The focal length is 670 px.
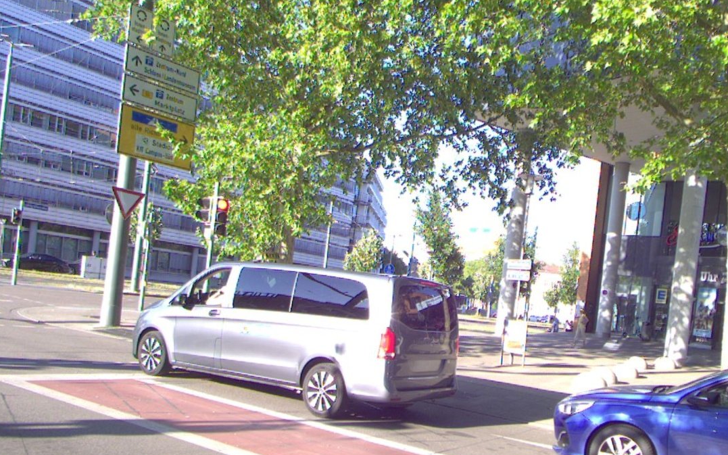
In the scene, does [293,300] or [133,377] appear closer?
[293,300]

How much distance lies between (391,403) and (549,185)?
17.1 metres

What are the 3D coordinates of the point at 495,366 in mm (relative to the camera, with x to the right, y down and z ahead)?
(3677, 3700, 18103)

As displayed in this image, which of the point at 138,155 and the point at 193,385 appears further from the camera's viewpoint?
the point at 138,155

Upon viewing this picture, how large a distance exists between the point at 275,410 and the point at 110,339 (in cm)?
843

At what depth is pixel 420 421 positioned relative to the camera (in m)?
8.68

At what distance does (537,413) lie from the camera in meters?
10.0

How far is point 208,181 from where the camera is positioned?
63.2 ft

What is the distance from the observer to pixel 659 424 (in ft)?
19.6

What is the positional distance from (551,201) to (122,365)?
16.8m

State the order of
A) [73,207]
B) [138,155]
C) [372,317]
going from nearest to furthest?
[372,317] < [138,155] < [73,207]

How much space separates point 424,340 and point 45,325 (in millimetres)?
12518

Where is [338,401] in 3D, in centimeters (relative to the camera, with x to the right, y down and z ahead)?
(-32, 207, 816)

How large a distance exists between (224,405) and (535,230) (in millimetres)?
42446

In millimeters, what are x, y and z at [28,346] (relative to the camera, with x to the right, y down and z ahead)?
(-6038, 2098, 12573)

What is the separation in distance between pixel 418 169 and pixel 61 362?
47.8 ft

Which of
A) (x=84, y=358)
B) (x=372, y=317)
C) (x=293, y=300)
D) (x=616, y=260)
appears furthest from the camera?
(x=616, y=260)

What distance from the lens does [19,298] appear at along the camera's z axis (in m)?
24.9

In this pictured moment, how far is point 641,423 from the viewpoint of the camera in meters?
6.05

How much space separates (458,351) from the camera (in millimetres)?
9101

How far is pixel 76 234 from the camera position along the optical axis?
69.0 metres

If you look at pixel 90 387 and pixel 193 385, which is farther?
pixel 193 385

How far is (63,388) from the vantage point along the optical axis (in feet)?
28.0
